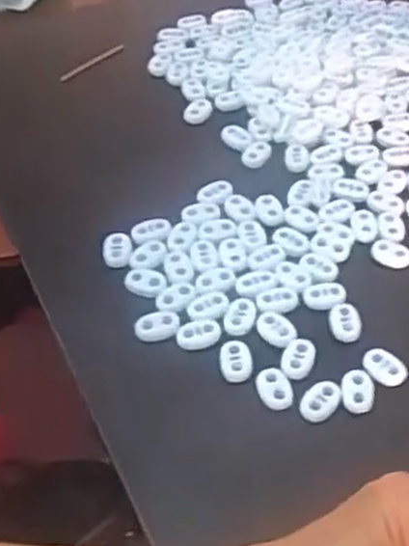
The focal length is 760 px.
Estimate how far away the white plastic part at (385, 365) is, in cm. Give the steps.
Opposite edges: (368, 350), (401, 384)
Real size ≈ 2.3 cm
Apparent size = √((401 - 368)² + (384 - 350)²) = 47 px
Distance from the camera = focal length × real size / apparent size = 760 × 2.3 / 47 = 37.2 cm
